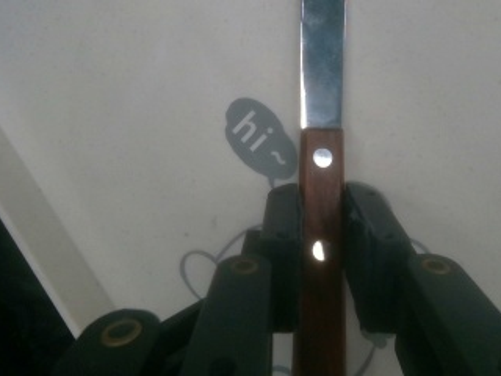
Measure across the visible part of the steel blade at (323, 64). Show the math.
True size ≈ 1.1 cm
Edges: (301, 64), (342, 64)
Size in pixels = 342 − 301 = 41 px
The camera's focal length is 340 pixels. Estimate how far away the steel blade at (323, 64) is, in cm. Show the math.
Distance from the camera = focal length × true size / size in pixels = 340 × 1.1 / 41 = 9.1 cm
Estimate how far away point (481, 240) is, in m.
0.110
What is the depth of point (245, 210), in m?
0.120
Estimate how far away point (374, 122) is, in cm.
11.4
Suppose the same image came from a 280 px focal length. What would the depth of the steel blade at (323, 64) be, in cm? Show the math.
Distance from the camera = focal length × true size / size in pixels = 280 × 1.1 / 41 = 7.5 cm
